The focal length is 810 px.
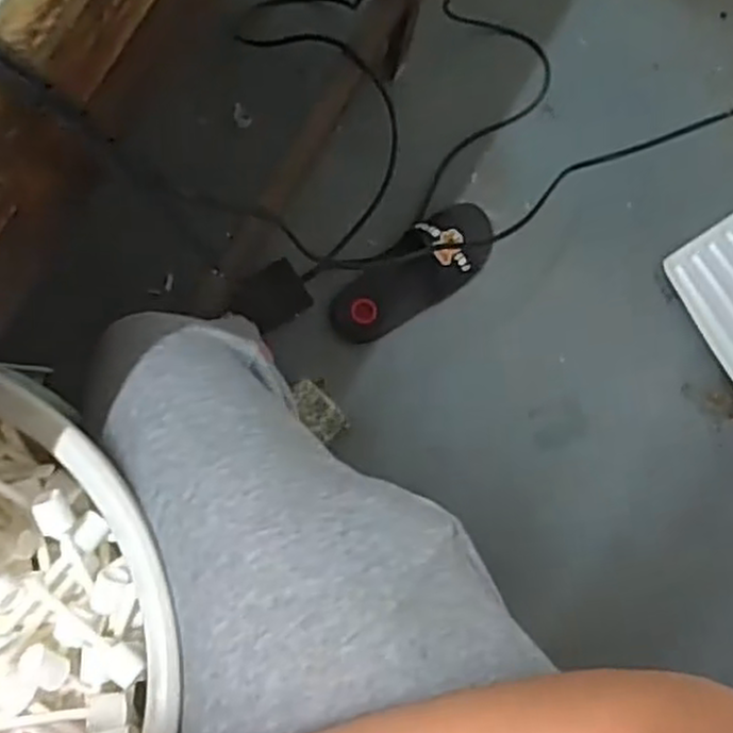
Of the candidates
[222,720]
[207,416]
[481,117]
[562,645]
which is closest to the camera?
[222,720]

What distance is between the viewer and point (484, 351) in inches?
40.19

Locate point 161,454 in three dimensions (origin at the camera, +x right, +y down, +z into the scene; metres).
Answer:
(-0.112, 0.048, 0.439)

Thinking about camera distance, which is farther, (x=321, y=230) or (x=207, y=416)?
(x=321, y=230)

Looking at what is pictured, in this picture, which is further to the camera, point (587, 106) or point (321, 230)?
point (587, 106)

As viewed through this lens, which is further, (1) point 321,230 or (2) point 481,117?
(2) point 481,117

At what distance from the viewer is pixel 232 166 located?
110.0 cm

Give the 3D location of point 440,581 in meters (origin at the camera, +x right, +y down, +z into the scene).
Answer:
(0.039, 0.113, 0.419)

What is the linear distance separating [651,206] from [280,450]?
0.775 m

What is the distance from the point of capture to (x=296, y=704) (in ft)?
1.214

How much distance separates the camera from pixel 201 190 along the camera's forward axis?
109.2 centimetres

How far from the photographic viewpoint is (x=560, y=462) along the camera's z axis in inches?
39.71

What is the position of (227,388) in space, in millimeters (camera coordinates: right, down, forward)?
(-81, 13, 468)

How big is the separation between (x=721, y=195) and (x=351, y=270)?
51.0cm

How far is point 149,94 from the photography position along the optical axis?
1.013 m

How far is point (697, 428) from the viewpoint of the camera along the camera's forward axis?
103.2cm

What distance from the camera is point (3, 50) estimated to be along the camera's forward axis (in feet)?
0.933

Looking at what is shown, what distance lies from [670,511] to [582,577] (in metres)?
0.140

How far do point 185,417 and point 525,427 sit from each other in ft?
2.098

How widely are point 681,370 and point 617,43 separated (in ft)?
1.513

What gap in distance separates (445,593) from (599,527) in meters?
0.634

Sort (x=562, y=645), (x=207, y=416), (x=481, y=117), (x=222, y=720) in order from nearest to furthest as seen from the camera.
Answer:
(x=222, y=720)
(x=207, y=416)
(x=562, y=645)
(x=481, y=117)

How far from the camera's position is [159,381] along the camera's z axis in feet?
1.534
